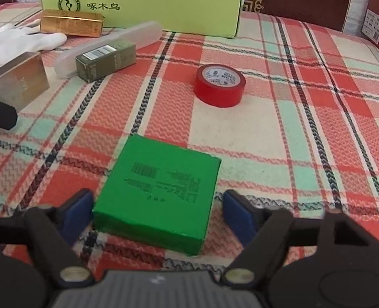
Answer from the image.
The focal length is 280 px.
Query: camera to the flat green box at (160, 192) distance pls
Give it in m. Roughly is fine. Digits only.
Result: 0.14
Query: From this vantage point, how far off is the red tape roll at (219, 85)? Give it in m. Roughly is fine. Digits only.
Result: 0.24
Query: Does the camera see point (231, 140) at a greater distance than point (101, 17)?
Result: nope
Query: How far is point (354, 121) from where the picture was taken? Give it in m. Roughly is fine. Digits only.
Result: 0.25
